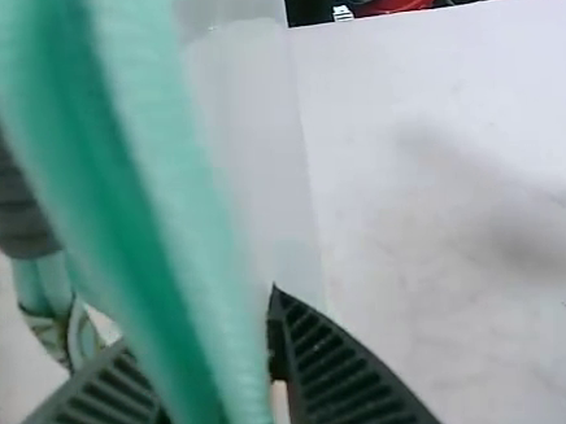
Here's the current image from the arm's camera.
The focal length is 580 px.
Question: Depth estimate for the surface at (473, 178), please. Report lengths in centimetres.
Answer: Approximately 33 centimetres

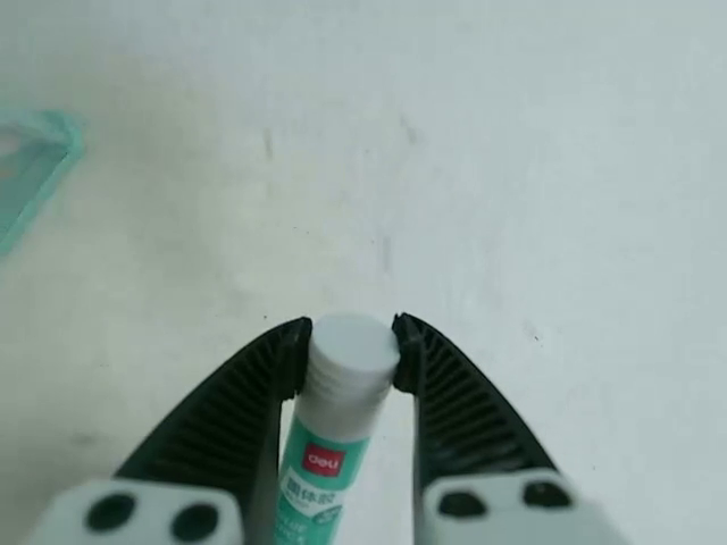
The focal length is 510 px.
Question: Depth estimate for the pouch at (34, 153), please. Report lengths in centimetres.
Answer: Approximately 26 centimetres

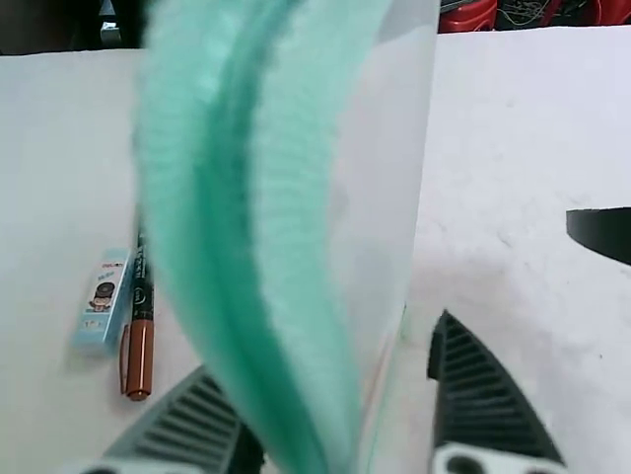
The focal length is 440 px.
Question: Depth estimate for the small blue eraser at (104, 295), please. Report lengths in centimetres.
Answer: Approximately 25 centimetres

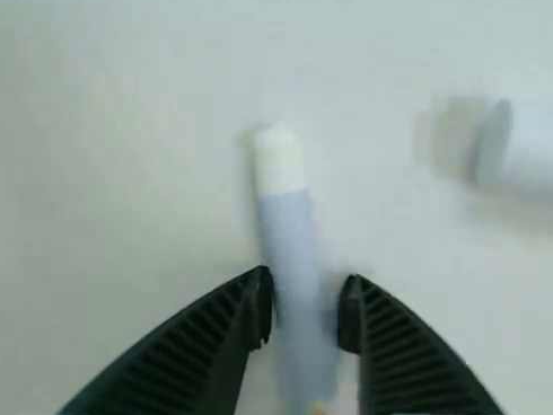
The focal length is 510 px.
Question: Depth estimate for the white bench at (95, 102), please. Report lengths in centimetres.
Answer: Approximately 14 centimetres

